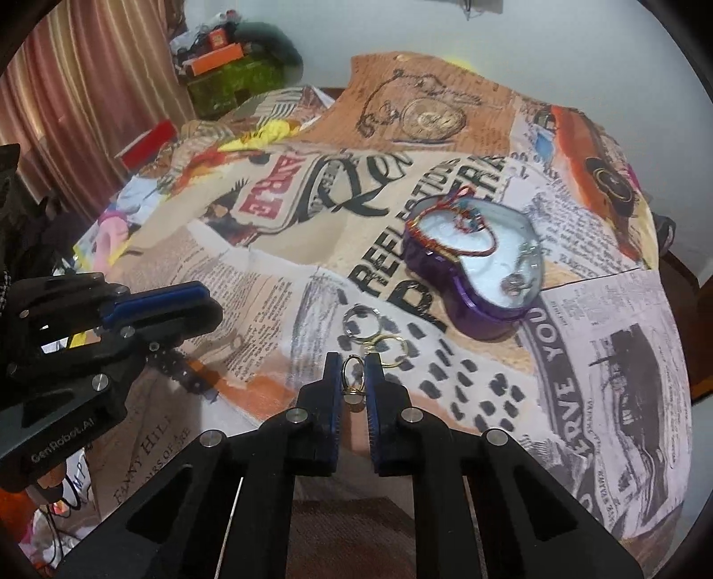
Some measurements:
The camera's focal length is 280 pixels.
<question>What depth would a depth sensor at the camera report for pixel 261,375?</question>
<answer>13.7 centimeters.</answer>
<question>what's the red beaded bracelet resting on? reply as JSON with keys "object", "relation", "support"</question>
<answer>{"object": "red beaded bracelet", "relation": "on", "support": "purple heart-shaped box"}</answer>
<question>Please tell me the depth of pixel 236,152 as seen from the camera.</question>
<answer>32.4 centimeters.</answer>
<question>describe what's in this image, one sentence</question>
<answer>A black gripper holds a ring over a newspaper-print fabric surface, with two more rings and a purple heart-shaped container of jewelry nearby, and a striped curtain and clutter in the background.</answer>
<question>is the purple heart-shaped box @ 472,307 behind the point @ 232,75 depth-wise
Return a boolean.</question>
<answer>False</answer>
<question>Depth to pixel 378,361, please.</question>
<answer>11.3 centimeters.</answer>
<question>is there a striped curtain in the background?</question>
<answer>Yes, a striped curtain hangs at the upper left.</answer>
